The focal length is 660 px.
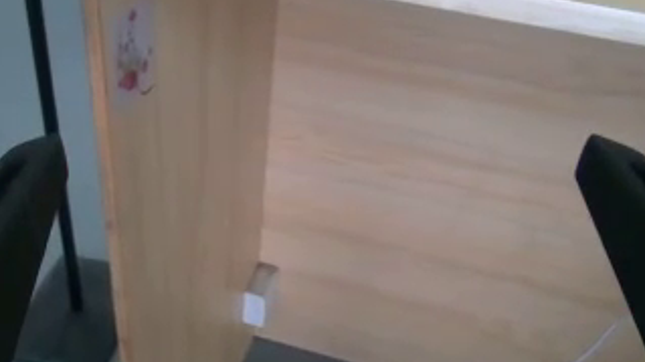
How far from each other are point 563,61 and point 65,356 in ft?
3.286

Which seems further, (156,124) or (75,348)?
(75,348)

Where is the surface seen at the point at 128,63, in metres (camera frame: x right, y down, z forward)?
(-0.167, -0.099, 0.547)

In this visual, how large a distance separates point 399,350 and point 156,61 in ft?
2.676

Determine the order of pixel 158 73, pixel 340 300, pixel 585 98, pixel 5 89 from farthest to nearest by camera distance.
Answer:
pixel 5 89
pixel 340 300
pixel 585 98
pixel 158 73

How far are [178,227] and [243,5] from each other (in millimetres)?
271

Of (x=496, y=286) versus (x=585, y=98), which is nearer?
(x=585, y=98)

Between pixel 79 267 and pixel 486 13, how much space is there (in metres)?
1.191

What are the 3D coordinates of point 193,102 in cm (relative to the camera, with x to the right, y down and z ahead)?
(-14.0, -8.3, 69.1)

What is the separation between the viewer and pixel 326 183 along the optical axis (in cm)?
104.4

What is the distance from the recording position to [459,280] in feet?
3.612

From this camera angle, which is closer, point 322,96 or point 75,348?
point 322,96

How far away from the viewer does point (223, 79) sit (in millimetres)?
759

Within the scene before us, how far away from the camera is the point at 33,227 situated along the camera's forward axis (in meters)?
0.109

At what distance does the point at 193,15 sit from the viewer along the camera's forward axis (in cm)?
63.0

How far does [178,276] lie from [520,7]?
55.4cm

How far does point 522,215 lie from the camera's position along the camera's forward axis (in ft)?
3.305

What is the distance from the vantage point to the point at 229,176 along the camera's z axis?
88.2 centimetres

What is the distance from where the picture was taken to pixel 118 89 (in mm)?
547

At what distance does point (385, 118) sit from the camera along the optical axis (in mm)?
958

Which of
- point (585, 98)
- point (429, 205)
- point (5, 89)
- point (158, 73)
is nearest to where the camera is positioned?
point (158, 73)

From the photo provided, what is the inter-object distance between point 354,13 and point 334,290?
515 mm

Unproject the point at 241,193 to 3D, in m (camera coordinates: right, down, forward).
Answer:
(-0.122, 0.020, 0.952)
